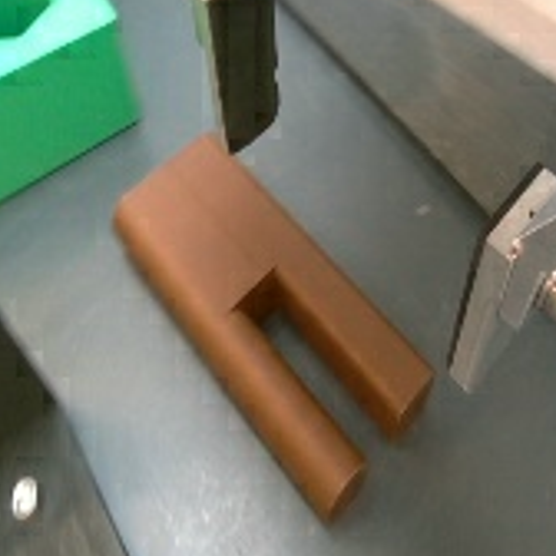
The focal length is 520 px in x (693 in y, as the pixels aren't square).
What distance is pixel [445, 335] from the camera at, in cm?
I'd say 23.6 cm.
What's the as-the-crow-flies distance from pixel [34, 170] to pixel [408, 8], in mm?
Roughly 217 mm.
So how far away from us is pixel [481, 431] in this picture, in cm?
Pixel [481, 431] sits about 21.3 cm away.
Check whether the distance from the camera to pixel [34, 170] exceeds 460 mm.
No
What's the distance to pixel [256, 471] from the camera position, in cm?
21.3 cm.
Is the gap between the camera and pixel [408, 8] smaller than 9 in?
No
